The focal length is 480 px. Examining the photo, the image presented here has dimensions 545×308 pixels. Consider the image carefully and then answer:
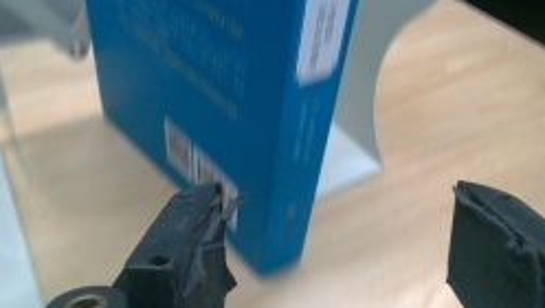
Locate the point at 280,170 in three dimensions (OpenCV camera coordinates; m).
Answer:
(0.003, 0.007, 0.198)

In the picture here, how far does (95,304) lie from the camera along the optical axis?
0.07 m

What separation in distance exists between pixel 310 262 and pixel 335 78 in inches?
4.59

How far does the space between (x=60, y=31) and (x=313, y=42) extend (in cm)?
19.3

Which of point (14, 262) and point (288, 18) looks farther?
point (14, 262)

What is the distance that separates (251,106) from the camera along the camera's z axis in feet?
0.64

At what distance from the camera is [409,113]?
0.38 metres

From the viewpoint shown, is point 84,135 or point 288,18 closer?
point 288,18

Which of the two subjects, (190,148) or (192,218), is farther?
(190,148)

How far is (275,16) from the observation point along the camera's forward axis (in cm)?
16.5

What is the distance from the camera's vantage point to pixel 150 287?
6.9cm

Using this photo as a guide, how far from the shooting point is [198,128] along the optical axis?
237 mm

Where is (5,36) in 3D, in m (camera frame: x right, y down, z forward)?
(-0.216, -0.095, 0.401)

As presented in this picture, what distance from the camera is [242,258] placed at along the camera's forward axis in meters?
0.25

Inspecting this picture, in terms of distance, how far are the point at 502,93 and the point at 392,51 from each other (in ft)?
0.34

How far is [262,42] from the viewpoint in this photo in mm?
175

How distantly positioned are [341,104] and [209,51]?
15.2cm

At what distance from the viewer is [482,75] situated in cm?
43.4

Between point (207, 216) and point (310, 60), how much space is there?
0.10m

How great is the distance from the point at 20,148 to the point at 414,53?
1.106ft

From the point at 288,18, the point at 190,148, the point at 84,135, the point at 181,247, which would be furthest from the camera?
the point at 84,135

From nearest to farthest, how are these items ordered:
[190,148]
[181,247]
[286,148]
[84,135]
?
[181,247] < [286,148] < [190,148] < [84,135]

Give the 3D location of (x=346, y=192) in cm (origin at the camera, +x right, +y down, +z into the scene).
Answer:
(4.7, 2.5, 30.3)
